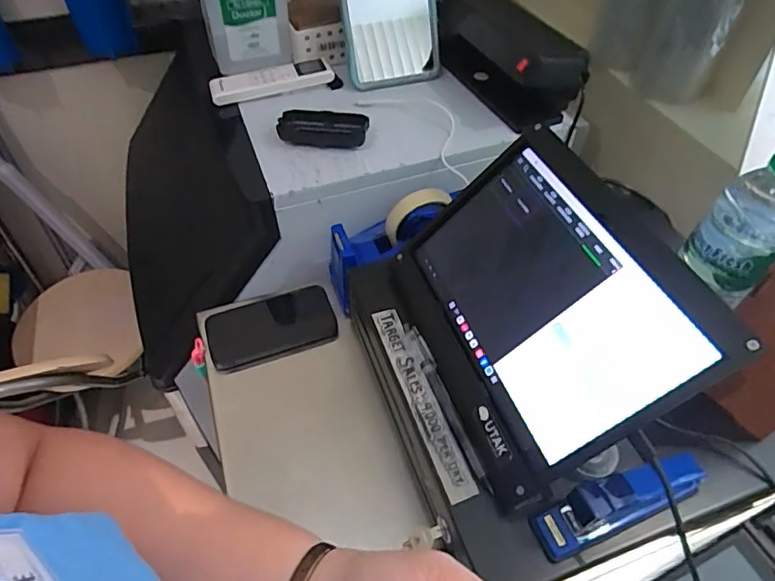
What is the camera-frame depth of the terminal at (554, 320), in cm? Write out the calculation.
Edges: (494, 161), (668, 412)
Actual size across the view ≈ 25.8 cm
Apparent size = √((668 − 494)² + (412 − 161)²) = 305 px
Focal length ≈ 520 px
Distance = focal length × actual size / apparent size = 520 × 25.8 / 305 = 44.0 cm
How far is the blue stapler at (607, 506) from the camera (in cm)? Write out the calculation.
Edges: (538, 541), (696, 461)
Actual size across the view ≈ 13.0 cm
Apparent size = √((696 − 538)² + (541 − 461)²) = 177 px
Distance = focal length × actual size / apparent size = 520 × 13.0 / 177 = 38.2 cm
